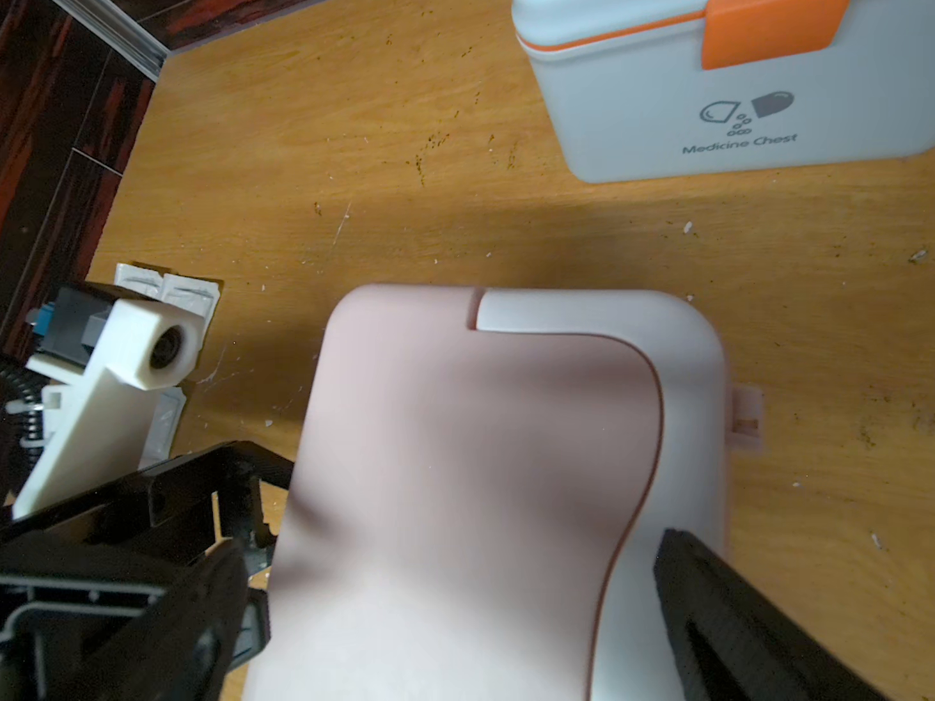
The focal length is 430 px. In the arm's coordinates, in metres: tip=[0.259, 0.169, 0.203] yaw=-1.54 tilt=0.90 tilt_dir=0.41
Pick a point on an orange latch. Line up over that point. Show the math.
Orange latch: pixel (772, 20)
Going straight down, the gripper lands at: (507, 538)
Offset right in the picture ≈ 0.109 m
Offset up in the picture ≈ 0.178 m
Picture right, in the arm's axes = (cos(yaw), sin(yaw)) = (cos(-1.54), sin(-1.54)) = (0.031, -1.000)
Picture up, in the arm's axes = (-sin(yaw), cos(yaw)) = (1.000, 0.031)
Move = offset right × picture right + offset up × picture up = 0.109 × (0.031, -1.000) + 0.178 × (1.000, 0.031) = (0.181, -0.103) m
Goal = tip + move = (0.259, 0.169) + (0.181, -0.103) = (0.440, 0.066) m
Length of the move = √(0.181² + (-0.103)²) = 0.208 m
Lined up already (within 0.02 m)? 0.208 ≥ 0.02, so no
